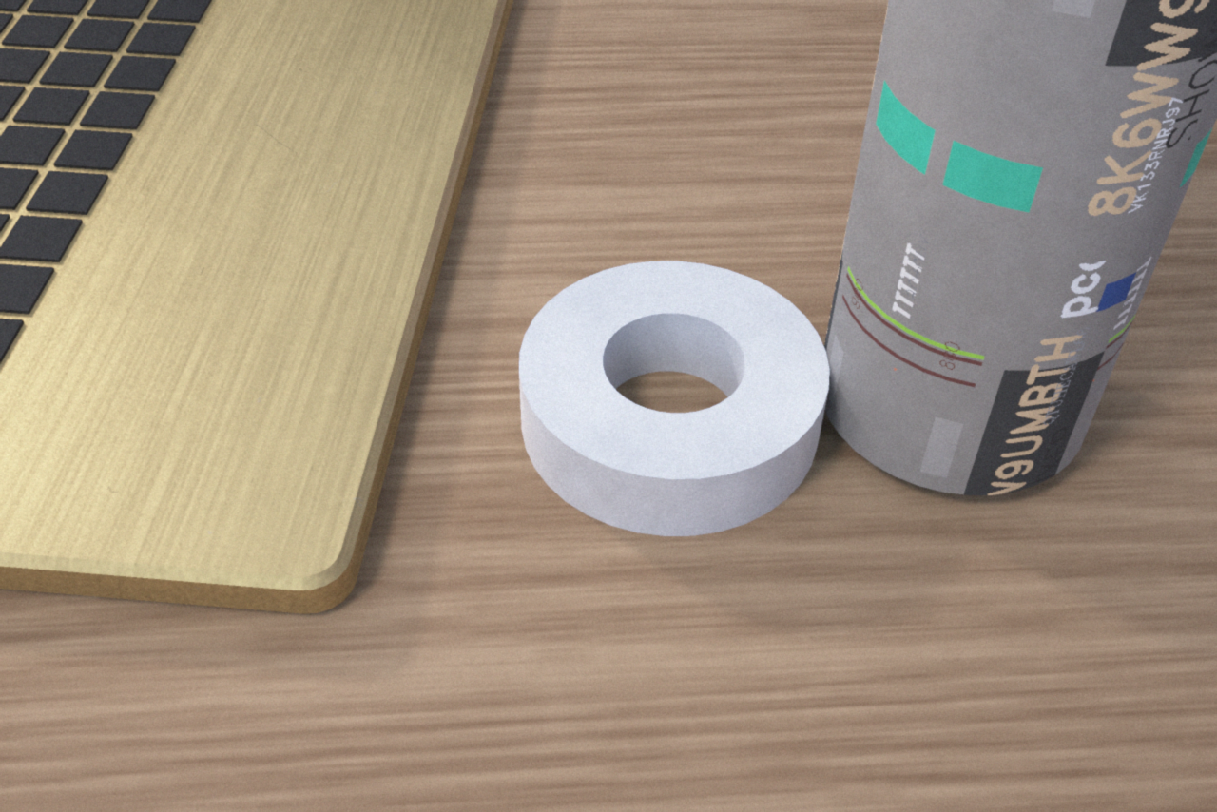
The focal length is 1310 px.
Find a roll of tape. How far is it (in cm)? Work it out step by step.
Position in the image: (672, 452)
Edges: (520, 398), (826, 398)
Size in the image = 826 − 520 = 306 px
Physical size ≈ 6.7 cm
Depth = focal length × physical size ÷ size in the image = 1310 × 6.7 ÷ 306 = 28.7 cm
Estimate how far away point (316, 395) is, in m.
0.29
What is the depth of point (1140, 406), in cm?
31.3
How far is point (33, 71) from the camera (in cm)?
38.1
